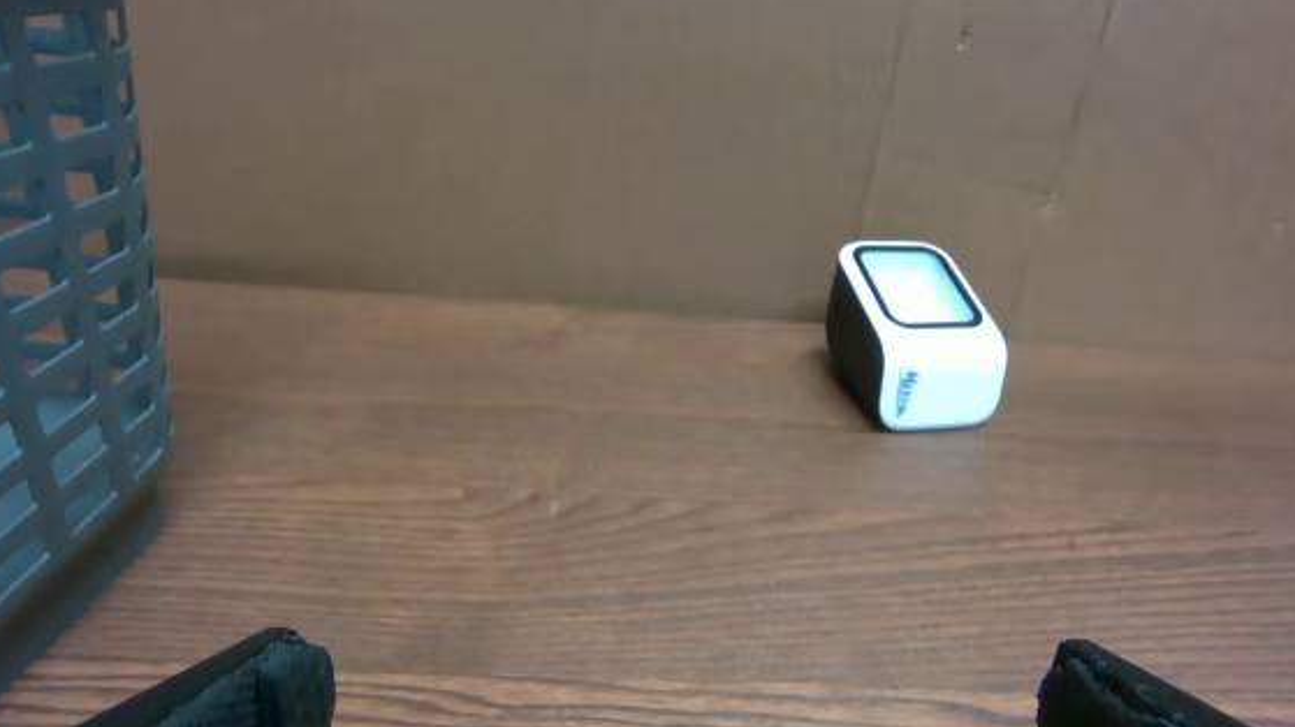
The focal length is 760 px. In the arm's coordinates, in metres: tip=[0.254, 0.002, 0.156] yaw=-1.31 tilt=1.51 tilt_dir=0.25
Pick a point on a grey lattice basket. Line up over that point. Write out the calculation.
Grey lattice basket: at (52, 371)
Spot straight below the gripper: below the picture
Error right in the picture ~ -0.207 m
Error up in the picture ~ 0.160 m
Picture right, in the arm's axes = (cos(yaw), sin(yaw)) = (cos(-1.31), sin(-1.31)) = (0.258, -0.966)
Picture up, in the arm's axes = (-sin(yaw), cos(yaw)) = (0.966, 0.258)
Move = error right * picture right + error up * picture up = -0.207 * (0.258, -0.966) + 0.160 * (0.966, 0.258) = (0.101, 0.241) m
New position = tip + move = (0.254, 0.002) + (0.101, 0.241) = (0.355, 0.243) m
Distance to move = sqrt(0.101**2 + 0.241**2) = 0.261 m
Lined up already (within 0.02 m)? 0.261 >= 0.02, so no
